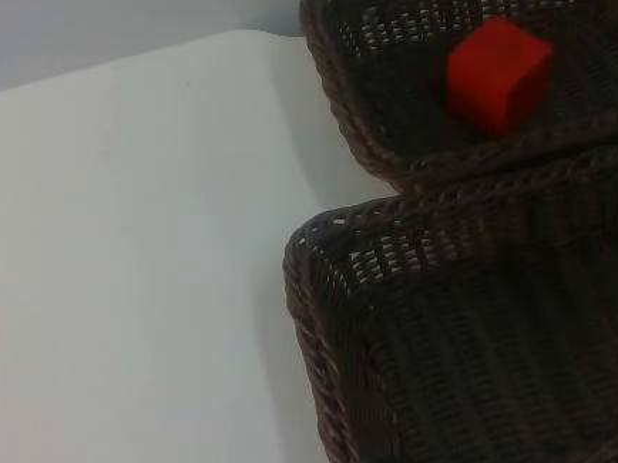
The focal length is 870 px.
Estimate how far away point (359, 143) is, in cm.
51.7
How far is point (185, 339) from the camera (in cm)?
52.3
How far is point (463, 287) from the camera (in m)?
0.531
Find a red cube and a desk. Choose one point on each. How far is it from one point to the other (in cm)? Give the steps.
Red cube: pixel (497, 73), depth ≈ 55.6 cm
Desk: pixel (130, 275), depth ≈ 54.9 cm
Difference across the image ≈ 26.4 cm
Depth difference = 55.6 − 54.9 = 0.7 cm
Straight-line distance = √(difference across the image² + depth difference²) = √(26.4² + 0.7²) = 26.4 cm
